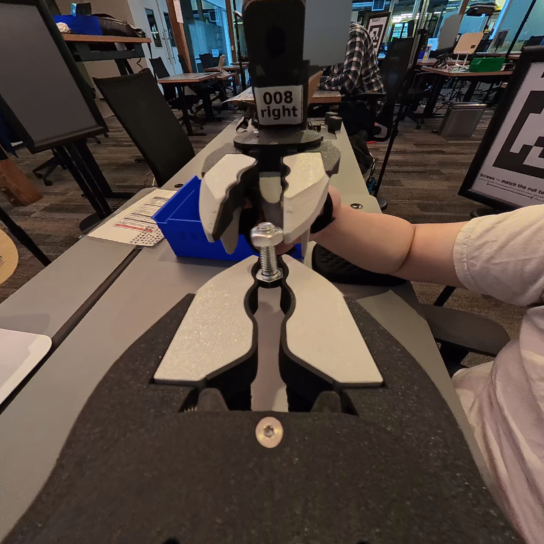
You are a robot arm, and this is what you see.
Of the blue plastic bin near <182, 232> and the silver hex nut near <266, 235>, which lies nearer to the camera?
silver hex nut
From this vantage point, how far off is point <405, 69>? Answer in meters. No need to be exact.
1.64
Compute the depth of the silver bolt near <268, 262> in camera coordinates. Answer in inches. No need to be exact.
4
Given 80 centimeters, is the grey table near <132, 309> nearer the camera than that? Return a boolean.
True
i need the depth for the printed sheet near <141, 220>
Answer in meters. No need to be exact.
0.62
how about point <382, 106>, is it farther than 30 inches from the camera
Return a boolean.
True
